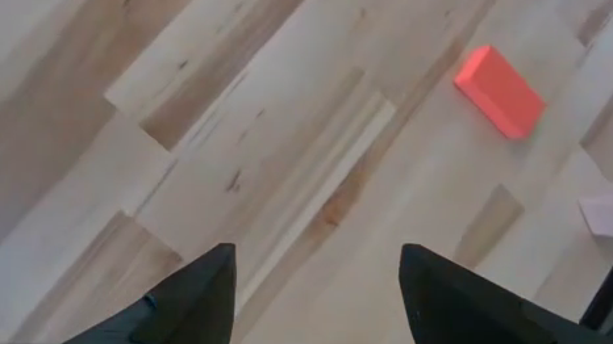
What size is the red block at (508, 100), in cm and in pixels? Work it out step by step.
Physical size ~ 6.5 cm
Edges: (468, 59), (533, 126)
Apparent size = sqrt((533 - 468)**2 + (126 - 59)**2) = 93 px
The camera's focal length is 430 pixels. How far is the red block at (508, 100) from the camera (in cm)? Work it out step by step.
Distance from the camera = focal length * physical size / apparent size = 430 * 6.5 / 93 = 30.1 cm
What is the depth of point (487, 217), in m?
0.298
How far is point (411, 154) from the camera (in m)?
0.277
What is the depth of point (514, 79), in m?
0.281
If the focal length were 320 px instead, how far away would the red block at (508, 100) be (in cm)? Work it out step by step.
Distance from the camera = focal length * physical size / apparent size = 320 * 6.5 / 93 = 22.4 cm
